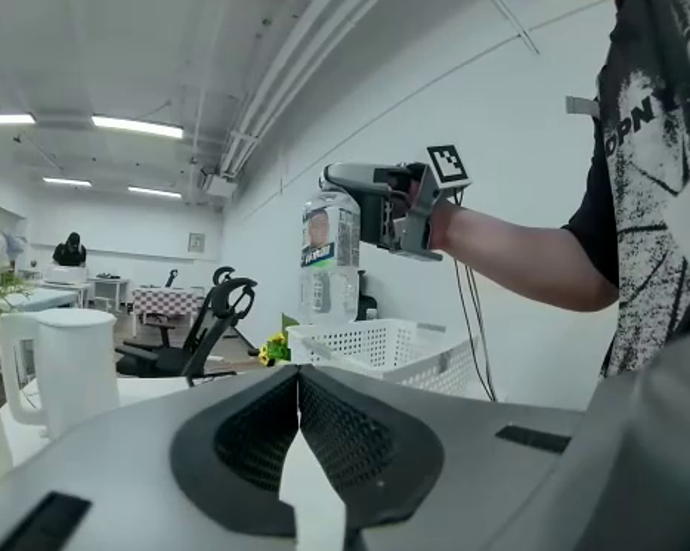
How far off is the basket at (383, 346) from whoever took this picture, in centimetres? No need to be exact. 64 cm.
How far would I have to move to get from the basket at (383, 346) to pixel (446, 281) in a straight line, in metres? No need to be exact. 0.56 m.
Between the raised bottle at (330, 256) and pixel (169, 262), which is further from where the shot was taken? Pixel (169, 262).
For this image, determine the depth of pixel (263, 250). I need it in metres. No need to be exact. 2.87 m.
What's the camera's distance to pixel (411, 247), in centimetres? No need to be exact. 28 cm.
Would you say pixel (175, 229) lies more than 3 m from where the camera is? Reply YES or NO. YES.
